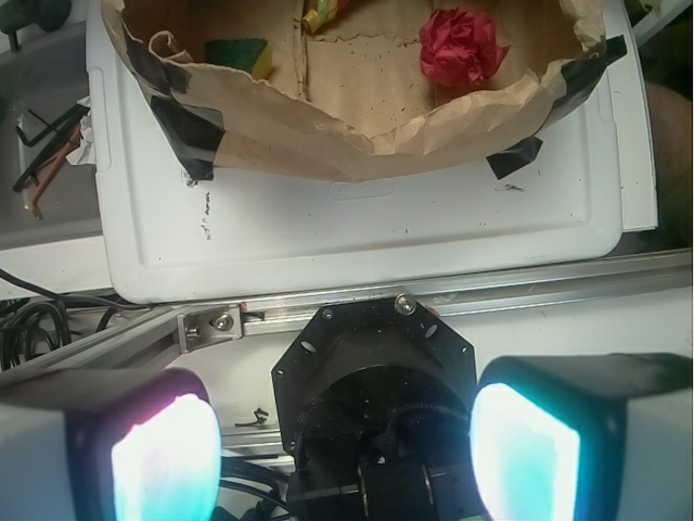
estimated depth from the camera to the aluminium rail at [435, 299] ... 12in
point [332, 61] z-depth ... 11in
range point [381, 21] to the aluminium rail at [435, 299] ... 9in
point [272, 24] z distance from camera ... 10in
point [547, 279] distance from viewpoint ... 12in
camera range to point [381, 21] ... 11in
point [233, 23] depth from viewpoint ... 10in
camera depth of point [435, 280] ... 12in
